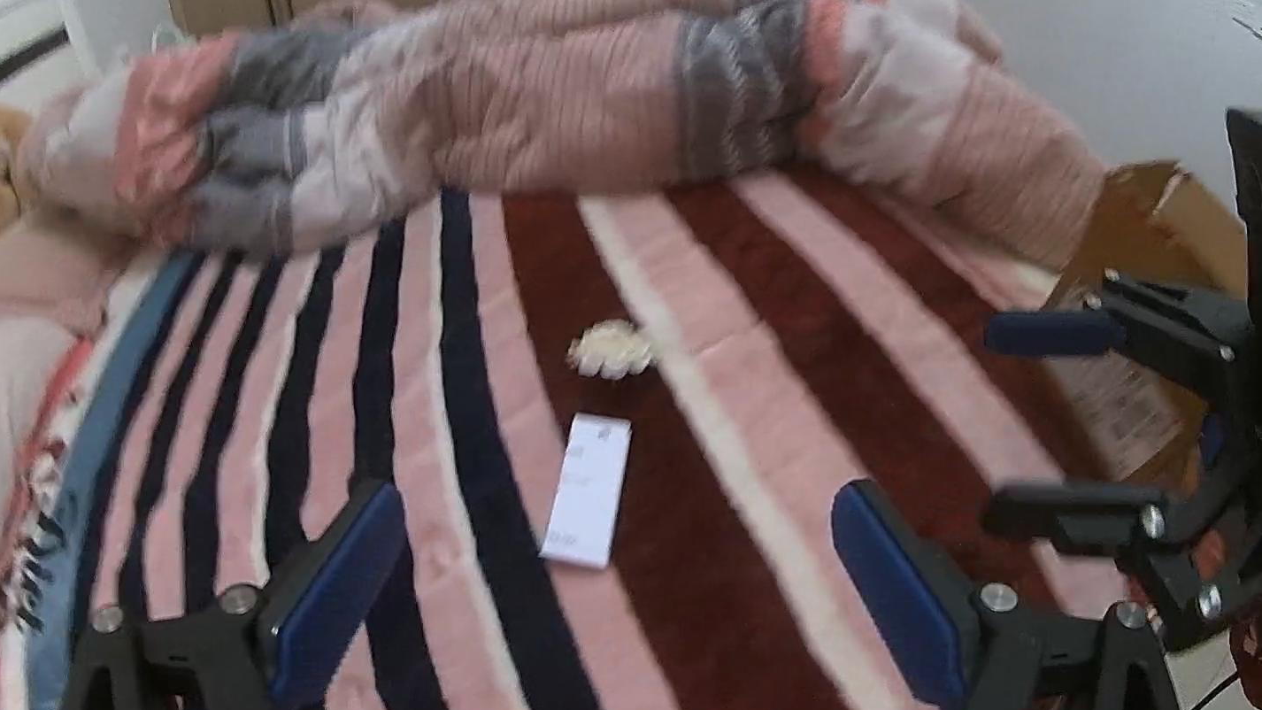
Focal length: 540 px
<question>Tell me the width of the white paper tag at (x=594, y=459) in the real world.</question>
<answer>Looks like 34 mm.</answer>
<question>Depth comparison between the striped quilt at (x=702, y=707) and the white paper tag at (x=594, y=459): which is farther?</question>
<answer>The white paper tag is more distant.</answer>
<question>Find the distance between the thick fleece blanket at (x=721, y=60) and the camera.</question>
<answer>445 mm, roughly.</answer>
